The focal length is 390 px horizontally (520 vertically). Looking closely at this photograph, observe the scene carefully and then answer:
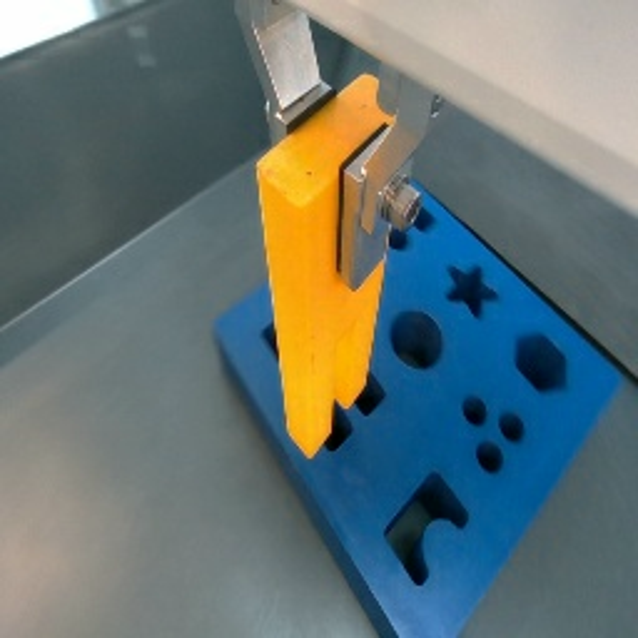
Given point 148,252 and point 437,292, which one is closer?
point 437,292

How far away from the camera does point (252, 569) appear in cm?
27.8

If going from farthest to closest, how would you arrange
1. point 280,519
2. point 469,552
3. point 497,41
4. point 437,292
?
point 437,292
point 280,519
point 469,552
point 497,41

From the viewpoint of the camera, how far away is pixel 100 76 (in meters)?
0.34

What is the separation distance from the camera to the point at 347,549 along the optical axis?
0.784 feet

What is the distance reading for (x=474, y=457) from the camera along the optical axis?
10.50 inches

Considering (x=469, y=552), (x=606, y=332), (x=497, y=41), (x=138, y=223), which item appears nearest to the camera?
(x=497, y=41)

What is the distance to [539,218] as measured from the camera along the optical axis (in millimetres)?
387

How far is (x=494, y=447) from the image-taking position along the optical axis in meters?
0.27

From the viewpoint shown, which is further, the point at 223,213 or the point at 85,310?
the point at 223,213

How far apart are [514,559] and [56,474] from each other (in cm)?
35.4

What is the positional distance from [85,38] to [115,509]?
29.1 centimetres

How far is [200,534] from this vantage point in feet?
0.94

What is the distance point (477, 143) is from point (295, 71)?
354mm

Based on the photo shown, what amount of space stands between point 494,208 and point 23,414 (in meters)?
0.47

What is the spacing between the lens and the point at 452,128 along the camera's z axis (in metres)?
0.43

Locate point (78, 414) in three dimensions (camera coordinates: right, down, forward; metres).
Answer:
(-0.197, 0.061, 0.326)

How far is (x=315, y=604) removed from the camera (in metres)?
0.27

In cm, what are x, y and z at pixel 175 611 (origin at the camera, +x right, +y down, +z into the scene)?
(-9.3, 15.1, 26.5)

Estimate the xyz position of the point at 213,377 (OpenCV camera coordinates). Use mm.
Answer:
(-88, 39, 346)

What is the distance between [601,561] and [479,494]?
117mm

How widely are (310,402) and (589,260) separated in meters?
0.32
